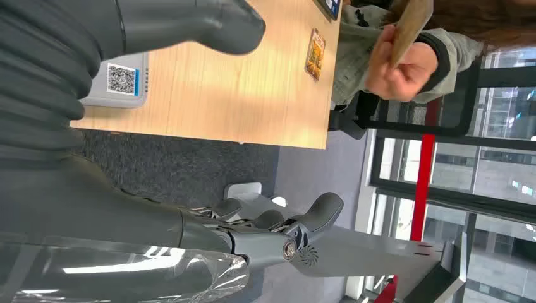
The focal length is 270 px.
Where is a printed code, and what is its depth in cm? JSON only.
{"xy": [121, 74], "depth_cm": 23.3}
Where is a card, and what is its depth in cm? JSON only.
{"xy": [317, 43], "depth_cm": 55.7}
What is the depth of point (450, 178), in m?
3.709
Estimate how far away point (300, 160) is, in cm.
233.8
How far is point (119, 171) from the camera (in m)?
1.081
